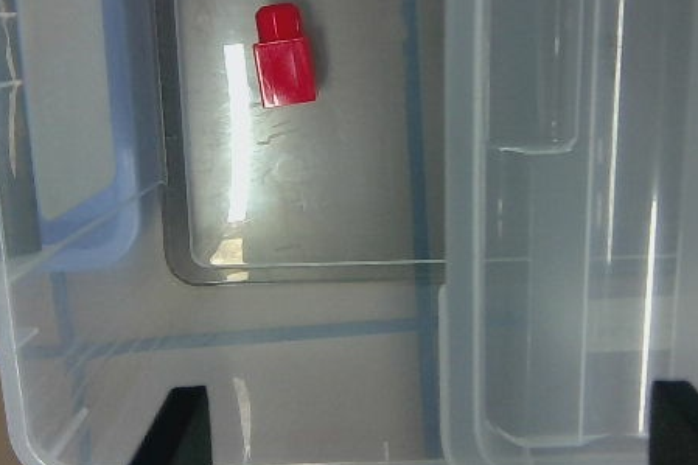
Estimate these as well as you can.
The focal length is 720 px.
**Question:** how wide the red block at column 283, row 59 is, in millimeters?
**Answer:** My estimate is 31 millimeters.

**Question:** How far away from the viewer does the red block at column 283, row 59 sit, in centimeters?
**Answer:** Roughly 41.0 centimeters.

